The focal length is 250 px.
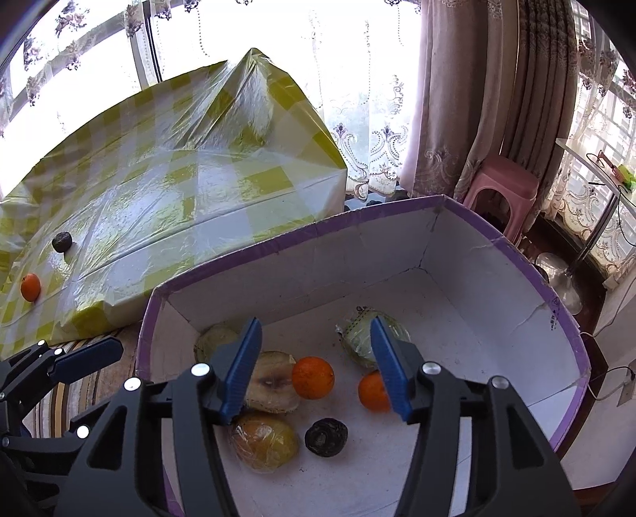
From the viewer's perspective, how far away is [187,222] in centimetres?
23.3

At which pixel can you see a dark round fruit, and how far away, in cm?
(325, 436), 17.0 cm

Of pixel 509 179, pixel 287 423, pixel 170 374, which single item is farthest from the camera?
pixel 509 179

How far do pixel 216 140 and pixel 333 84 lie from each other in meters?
0.590

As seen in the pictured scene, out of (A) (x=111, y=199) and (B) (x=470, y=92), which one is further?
(B) (x=470, y=92)

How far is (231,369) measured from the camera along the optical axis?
79 millimetres

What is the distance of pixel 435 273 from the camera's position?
28.4 cm

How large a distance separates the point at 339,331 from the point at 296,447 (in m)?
0.118

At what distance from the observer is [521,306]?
17.1 centimetres

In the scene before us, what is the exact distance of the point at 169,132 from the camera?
42.7cm

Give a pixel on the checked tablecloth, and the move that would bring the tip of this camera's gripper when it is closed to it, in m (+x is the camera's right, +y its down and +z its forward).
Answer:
[179, 191], offset (-0.182, -0.130, 0.149)

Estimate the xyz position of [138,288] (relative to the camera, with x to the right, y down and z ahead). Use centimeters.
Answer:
(-16.3, 2.4, 17.9)

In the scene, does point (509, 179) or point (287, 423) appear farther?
point (509, 179)

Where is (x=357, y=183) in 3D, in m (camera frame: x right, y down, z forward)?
(0.193, -0.371, 1.105)

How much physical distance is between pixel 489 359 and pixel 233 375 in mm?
269

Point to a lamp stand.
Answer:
[563,274]

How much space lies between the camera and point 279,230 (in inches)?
8.25

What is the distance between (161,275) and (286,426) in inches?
6.87

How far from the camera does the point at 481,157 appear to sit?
29.75 inches

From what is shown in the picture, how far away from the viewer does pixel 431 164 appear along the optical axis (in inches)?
35.59

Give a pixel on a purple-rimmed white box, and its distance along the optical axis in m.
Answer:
(358, 226), 0.221 m

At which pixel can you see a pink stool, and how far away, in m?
(501, 186), 0.720 m
